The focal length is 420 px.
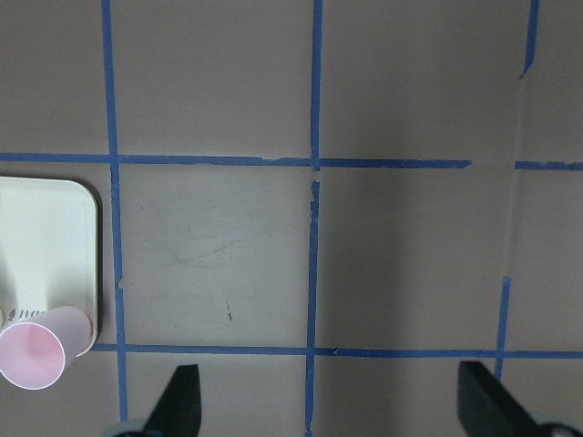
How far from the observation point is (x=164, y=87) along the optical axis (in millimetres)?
493

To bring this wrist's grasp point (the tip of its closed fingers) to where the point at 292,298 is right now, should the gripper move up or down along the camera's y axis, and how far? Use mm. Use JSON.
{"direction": "down", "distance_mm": 41}

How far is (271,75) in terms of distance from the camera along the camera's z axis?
19.29 inches

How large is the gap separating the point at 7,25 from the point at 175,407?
546 millimetres

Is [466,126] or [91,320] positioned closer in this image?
[466,126]

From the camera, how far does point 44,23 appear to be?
0.48 metres

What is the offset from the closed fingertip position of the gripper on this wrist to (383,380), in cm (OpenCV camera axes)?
(10.4, 14.9, 38.6)

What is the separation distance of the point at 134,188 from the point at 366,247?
0.957 ft

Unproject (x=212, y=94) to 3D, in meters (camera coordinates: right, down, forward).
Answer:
(-0.095, -0.147, 0.494)

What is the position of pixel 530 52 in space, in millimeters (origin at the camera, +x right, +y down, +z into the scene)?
(272, -193, 484)

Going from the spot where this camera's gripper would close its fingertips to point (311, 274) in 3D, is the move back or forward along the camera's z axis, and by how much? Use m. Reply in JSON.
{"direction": "forward", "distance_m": 0.365}

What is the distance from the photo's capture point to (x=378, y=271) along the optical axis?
52.5cm

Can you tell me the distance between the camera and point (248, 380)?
548 millimetres

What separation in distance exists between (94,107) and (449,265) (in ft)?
1.53

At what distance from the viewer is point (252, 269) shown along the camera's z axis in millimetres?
525

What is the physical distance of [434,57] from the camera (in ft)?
1.59

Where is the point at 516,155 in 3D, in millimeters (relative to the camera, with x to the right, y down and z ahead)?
(265, -77, 502)

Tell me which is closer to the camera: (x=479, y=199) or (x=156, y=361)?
(x=479, y=199)

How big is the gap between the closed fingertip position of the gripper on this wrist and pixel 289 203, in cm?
36.1

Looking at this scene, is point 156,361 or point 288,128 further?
point 156,361

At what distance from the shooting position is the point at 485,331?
1.756ft

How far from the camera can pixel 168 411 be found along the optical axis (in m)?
0.12

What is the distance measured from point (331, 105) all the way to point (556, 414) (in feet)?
1.63

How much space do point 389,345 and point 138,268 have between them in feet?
1.09

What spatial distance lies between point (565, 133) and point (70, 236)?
1.991 ft
